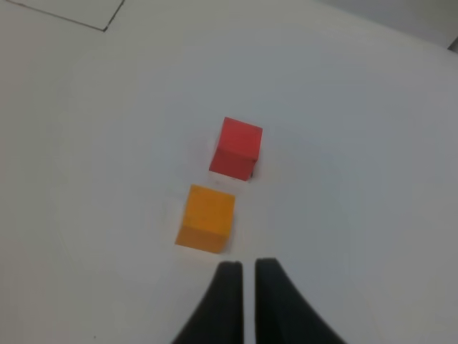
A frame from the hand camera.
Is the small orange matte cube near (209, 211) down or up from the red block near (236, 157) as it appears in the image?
down
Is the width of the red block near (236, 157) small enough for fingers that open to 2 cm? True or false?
false
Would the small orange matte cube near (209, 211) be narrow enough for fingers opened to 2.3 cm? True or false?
false
